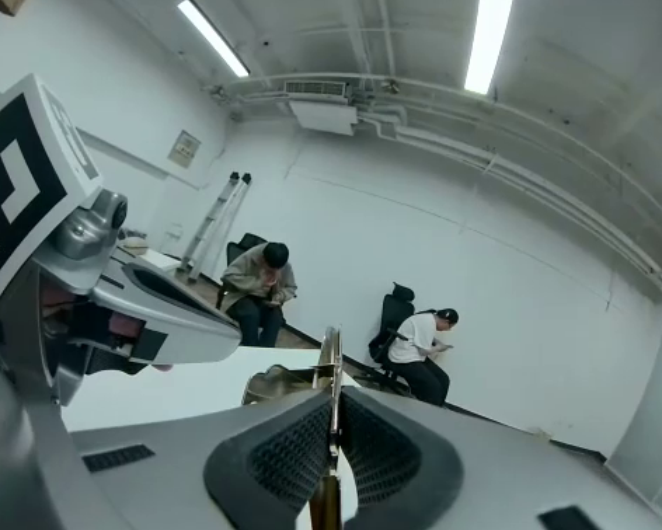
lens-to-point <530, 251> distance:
193 cm
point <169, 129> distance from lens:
257 cm
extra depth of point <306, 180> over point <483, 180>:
67 cm
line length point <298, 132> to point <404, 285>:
279 cm
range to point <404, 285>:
233 cm
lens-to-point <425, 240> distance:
233 cm
